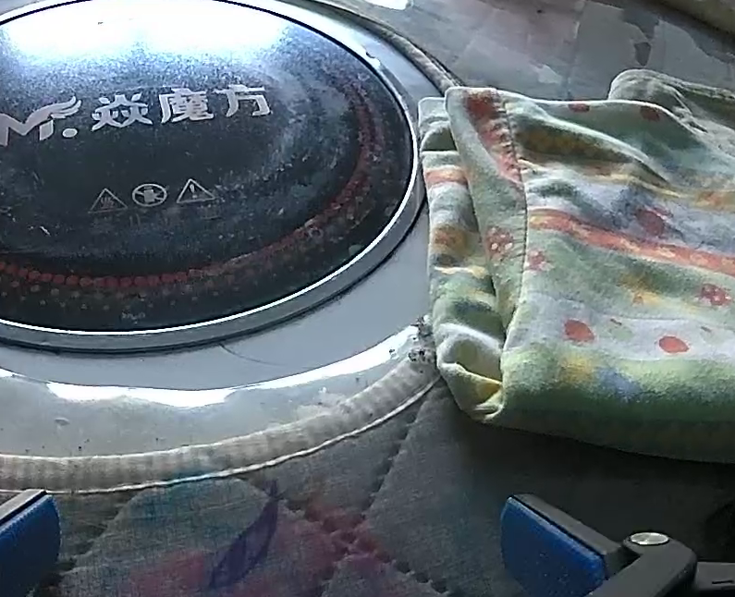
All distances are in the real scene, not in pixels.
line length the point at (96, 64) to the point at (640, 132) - 24 cm
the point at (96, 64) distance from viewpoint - 28 cm
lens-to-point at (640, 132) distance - 27 cm
